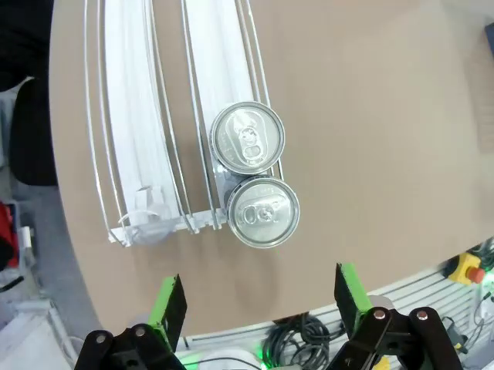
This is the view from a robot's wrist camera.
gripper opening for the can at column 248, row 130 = 2.2 inches
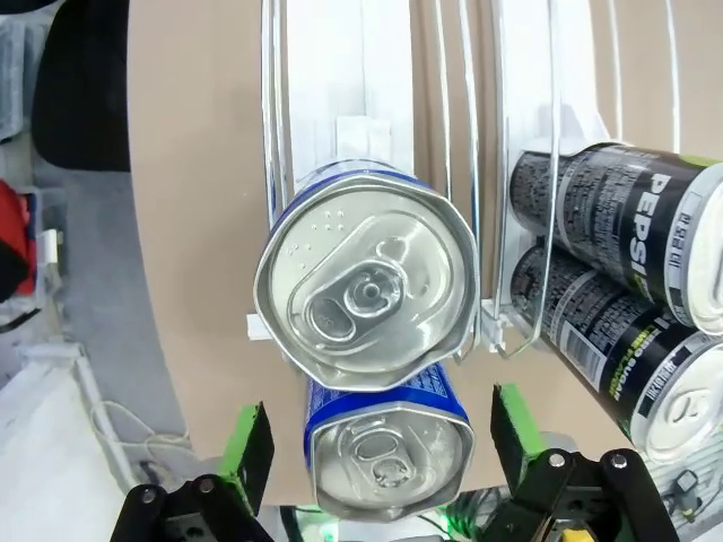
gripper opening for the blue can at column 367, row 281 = 2.0 inches
